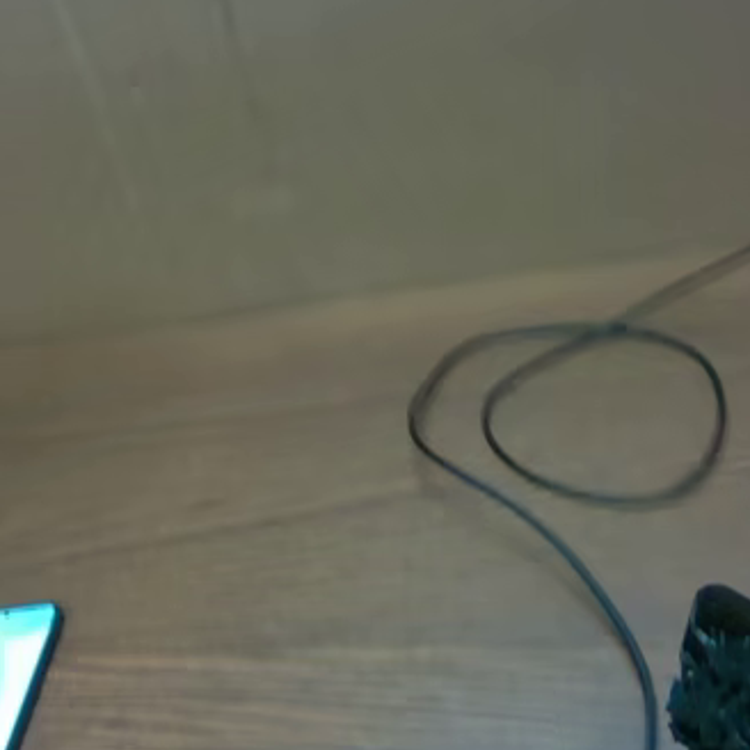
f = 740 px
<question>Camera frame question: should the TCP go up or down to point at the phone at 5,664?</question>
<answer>down</answer>
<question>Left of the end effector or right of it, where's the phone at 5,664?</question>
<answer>left</answer>
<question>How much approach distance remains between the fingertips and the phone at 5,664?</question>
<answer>251 millimeters</answer>
